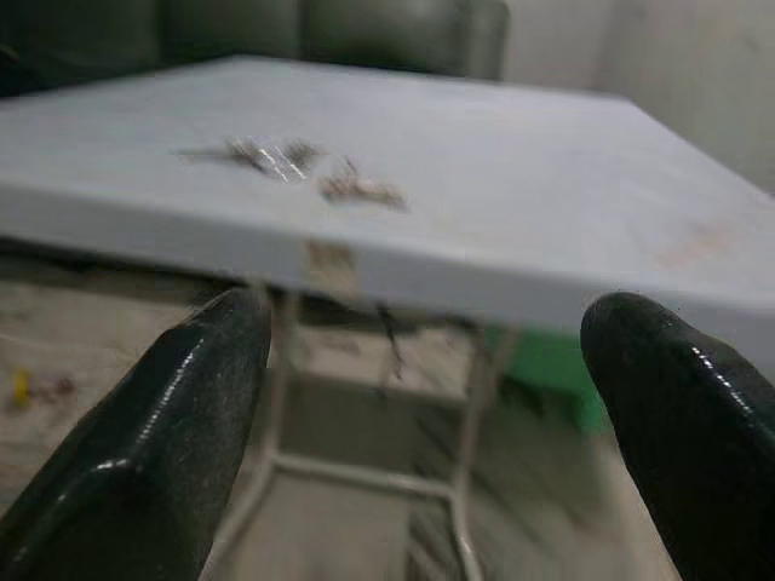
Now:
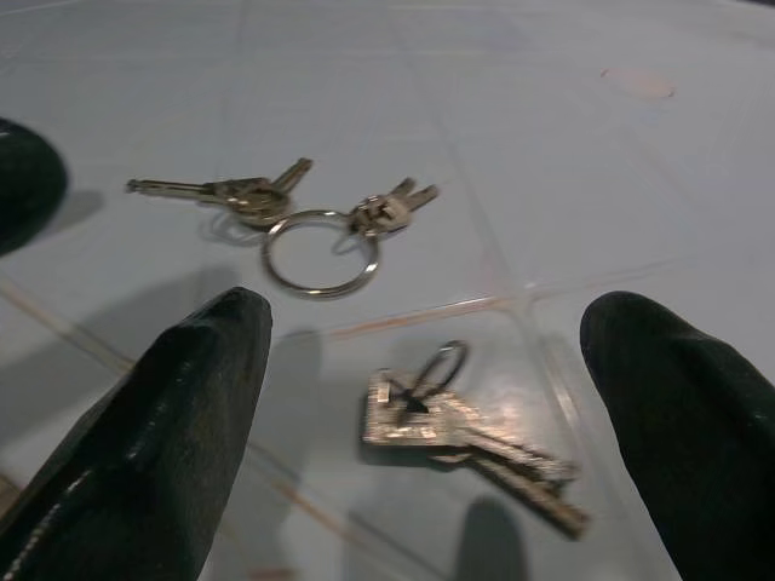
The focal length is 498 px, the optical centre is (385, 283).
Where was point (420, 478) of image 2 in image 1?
[337, 212]
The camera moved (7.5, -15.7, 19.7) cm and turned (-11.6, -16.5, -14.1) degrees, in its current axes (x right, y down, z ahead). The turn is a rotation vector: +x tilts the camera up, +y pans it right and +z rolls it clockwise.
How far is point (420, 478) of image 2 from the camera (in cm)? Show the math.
Same point in image 1: (337, 212)
Lens distortion: small
With the camera's turn undone = (337, 212) rotated by (11.6, 16.5, 14.1) degrees = (516, 110)
Shift in y = 110 − 478 = -368 px
Pixels from centre = 110 − 283 = -173 px
Depth = (focal length × move down − pixels from centre × move ahead) ÷ shift = (498 × (-15.7) − (-173) × 19.7) ÷ (-368) = (-7818.6 − (-3408.1)) ÷ (-368) = -4410.5 ÷ (-368) = 12.0 cm
